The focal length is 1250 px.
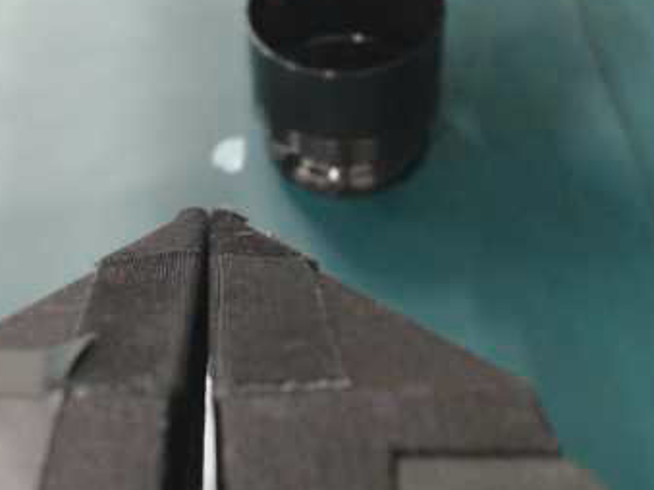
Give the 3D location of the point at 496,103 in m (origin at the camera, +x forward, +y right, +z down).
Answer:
(0.503, 0.067, -0.056)

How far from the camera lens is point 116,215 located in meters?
0.47

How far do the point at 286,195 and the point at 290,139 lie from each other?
2.9cm

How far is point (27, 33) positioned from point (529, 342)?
0.26 meters

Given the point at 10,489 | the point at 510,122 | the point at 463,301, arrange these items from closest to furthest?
1. the point at 10,489
2. the point at 463,301
3. the point at 510,122

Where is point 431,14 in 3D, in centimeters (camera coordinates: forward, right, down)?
(44.4, 3.7, -8.1)

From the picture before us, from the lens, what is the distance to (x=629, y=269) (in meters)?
0.45

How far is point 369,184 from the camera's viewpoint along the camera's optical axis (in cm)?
46.6

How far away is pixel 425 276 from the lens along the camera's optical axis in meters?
0.45

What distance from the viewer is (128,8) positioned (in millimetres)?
548

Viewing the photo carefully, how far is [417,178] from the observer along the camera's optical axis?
0.48 m

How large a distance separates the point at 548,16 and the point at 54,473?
0.49 metres

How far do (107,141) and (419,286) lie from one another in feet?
0.47

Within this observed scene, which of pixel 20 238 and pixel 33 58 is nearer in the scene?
pixel 20 238

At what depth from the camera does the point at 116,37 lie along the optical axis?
0.54m

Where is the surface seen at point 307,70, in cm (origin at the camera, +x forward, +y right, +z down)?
(41.4, -0.6, -5.8)

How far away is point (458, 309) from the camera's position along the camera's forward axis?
1.437ft

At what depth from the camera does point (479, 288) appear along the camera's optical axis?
444 mm

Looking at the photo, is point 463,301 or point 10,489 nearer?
point 10,489

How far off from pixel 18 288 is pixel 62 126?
0.08 meters

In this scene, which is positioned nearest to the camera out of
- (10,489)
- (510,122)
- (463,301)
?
(10,489)

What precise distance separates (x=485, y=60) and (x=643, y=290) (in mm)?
127

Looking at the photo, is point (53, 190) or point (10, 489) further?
point (53, 190)
